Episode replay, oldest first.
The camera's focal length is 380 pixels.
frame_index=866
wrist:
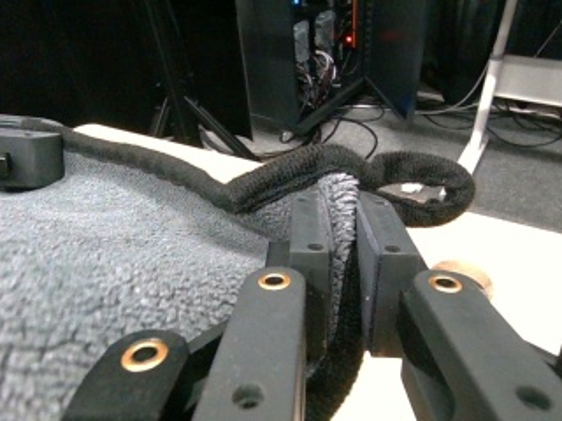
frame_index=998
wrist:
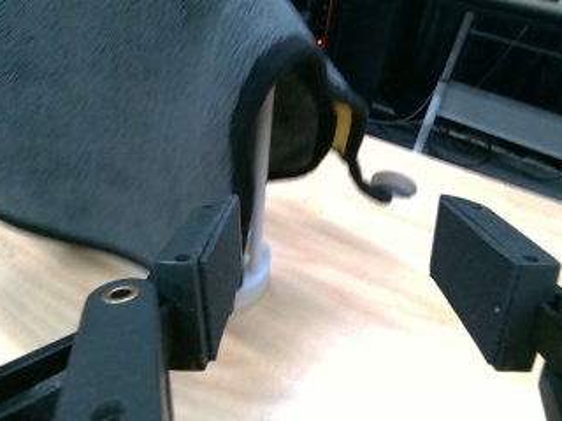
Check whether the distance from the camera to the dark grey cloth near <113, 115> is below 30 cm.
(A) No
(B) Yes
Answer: (B) Yes
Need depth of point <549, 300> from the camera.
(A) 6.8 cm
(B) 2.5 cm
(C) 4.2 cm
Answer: (A) 6.8 cm
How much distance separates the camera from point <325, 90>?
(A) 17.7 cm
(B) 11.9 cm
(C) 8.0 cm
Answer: (A) 17.7 cm
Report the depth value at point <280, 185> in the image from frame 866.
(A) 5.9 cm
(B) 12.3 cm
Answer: (B) 12.3 cm
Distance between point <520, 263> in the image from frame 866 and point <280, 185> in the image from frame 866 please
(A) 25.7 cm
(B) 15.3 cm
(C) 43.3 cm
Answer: (A) 25.7 cm
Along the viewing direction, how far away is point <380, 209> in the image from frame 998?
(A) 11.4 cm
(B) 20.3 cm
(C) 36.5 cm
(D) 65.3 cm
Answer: (C) 36.5 cm
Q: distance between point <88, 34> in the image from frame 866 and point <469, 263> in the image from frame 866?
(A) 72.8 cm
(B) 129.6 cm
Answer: (B) 129.6 cm
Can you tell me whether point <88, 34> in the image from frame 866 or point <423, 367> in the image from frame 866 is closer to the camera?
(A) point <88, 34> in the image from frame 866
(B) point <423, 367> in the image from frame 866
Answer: (B) point <423, 367> in the image from frame 866
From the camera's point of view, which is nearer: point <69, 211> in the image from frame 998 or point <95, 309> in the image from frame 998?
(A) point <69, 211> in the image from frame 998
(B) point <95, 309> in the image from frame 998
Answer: (B) point <95, 309> in the image from frame 998
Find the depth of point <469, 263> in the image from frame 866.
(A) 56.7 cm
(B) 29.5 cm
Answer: (B) 29.5 cm
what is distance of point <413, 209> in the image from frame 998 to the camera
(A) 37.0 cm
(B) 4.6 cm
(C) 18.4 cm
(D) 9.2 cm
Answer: (A) 37.0 cm
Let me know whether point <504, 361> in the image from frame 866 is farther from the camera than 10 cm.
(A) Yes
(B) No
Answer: (B) No
